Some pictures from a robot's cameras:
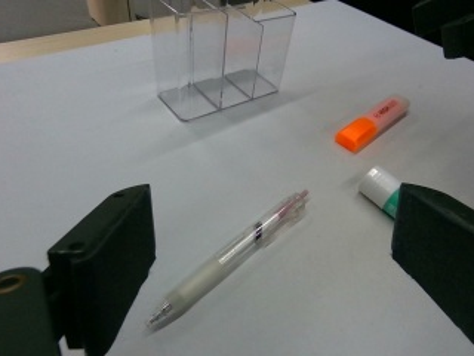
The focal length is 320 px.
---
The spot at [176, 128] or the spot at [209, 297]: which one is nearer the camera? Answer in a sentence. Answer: The nearer to the camera, of the spot at [176, 128] and the spot at [209, 297], is the spot at [209, 297].
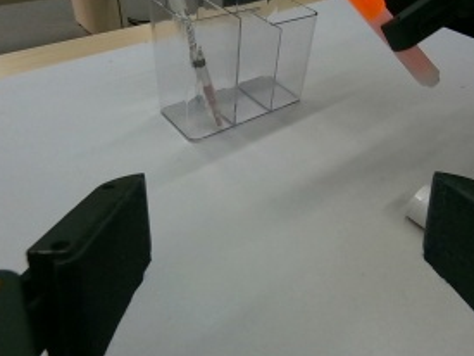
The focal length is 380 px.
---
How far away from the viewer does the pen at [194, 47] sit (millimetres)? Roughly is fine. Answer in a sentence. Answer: Relative to the camera, the pen at [194, 47] sits at a depth of 258 millimeters.
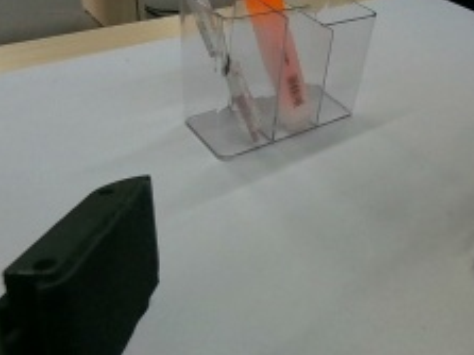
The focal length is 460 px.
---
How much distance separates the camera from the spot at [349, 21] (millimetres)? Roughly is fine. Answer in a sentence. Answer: By my estimate, the spot at [349, 21] is 303 millimeters from the camera.
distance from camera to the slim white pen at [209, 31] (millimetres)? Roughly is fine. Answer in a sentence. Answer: The slim white pen at [209, 31] appears at a camera distance of 282 millimeters.
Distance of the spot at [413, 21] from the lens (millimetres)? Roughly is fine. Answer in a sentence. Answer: The distance between the camera and the spot at [413, 21] comes out to 554 millimeters.
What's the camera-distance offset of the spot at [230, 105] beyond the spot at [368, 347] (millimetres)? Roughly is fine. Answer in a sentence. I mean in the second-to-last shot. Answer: Compared with the spot at [368, 347], the spot at [230, 105] is farther from the lens by 113 millimeters.
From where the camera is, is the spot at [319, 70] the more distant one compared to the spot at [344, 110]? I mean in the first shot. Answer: Yes
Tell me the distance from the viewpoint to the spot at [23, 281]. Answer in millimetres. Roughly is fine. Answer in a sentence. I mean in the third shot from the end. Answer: The image puts the spot at [23, 281] at a depth of 62 millimeters.
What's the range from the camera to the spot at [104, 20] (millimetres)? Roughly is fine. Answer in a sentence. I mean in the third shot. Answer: The spot at [104, 20] has a depth from the camera of 2119 millimeters.
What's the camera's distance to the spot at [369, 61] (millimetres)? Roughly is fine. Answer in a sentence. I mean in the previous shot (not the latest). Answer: The camera sees the spot at [369, 61] at a depth of 450 millimeters.
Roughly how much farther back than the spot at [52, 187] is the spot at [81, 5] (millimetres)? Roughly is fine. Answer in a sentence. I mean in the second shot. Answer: The distance from the camera to the spot at [81, 5] exceeds that to the spot at [52, 187] by 1779 millimeters.
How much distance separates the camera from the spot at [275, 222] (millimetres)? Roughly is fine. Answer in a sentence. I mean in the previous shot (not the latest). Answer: The image puts the spot at [275, 222] at a depth of 255 millimeters.
